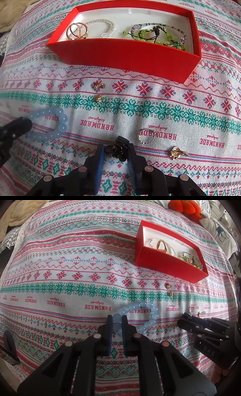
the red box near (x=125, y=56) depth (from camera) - 12 cm
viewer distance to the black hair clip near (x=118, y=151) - 11 cm
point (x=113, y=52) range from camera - 12 cm
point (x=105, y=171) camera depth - 11 cm
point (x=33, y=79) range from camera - 17 cm
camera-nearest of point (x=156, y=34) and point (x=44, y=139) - point (x=156, y=34)
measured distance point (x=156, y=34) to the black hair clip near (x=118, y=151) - 13 cm
